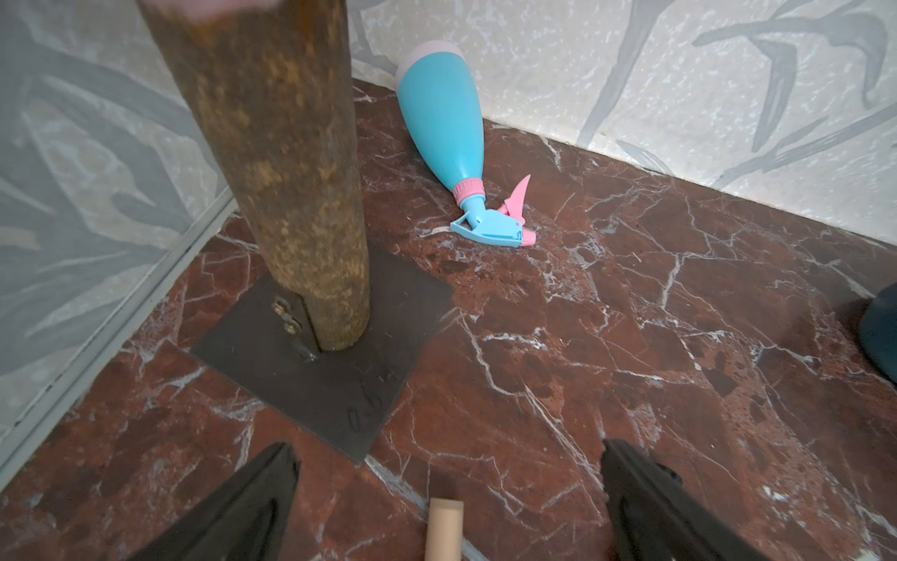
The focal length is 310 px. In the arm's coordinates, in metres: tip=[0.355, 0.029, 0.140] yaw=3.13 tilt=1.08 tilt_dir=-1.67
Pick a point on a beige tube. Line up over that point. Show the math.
Beige tube: pixel (446, 511)
Where the gripper would land: (412, 484)
Error right in the picture ≈ 0.019 m
Error up in the picture ≈ -0.014 m
Picture right, in the arm's axes = (cos(yaw), sin(yaw)) = (cos(3.13), sin(3.13)) = (-1.000, 0.012)
Picture up, in the arm's axes = (-sin(yaw), cos(yaw)) = (-0.012, -1.000)
Move = error right × picture right + error up × picture up = 0.019 × (-1.000, 0.012) + (-0.014) × (-0.012, -1.000) = (-0.019, 0.014) m
Goal = tip + move = (0.355, 0.029) + (-0.019, 0.014) = (0.336, 0.043) m
Length of the move = √((-0.019)² + 0.014²) = 0.024 m
Already lined up (within 0.02 m)? 0.024 ≥ 0.02, so no
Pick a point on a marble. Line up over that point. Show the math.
Marble: pixel (661, 330)
Where the gripper would land: (412, 484)
Error right in the picture ≈ 0.226 m
Error up in the picture ≈ 0.116 m
Picture right, in the arm's axes = (cos(yaw), sin(yaw)) = (cos(3.13), sin(3.13)) = (-1.000, 0.012)
Picture up, in the arm's axes = (-sin(yaw), cos(yaw)) = (-0.012, -1.000)
Move = error right × picture right + error up × picture up = 0.226 × (-1.000, 0.012) + 0.116 × (-0.012, -1.000) = (-0.227, -0.113) m
Goal = tip + move = (0.355, 0.029) + (-0.227, -0.113) = (0.128, -0.084) m
Length of the move = √((-0.227)² + (-0.113)²) = 0.254 m
Already lined up (within 0.02 m)? 0.254 ≥ 0.02, so no
